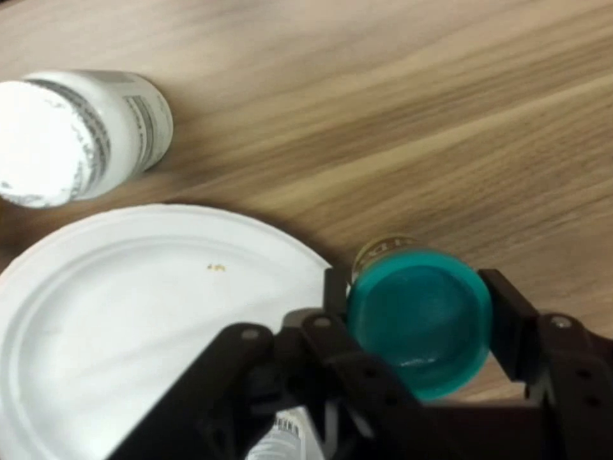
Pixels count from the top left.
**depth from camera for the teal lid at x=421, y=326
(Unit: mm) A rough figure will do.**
roughly 154 millimetres

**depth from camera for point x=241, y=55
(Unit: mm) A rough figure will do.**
roughly 219 millimetres

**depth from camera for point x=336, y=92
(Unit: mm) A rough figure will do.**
roughly 224 millimetres

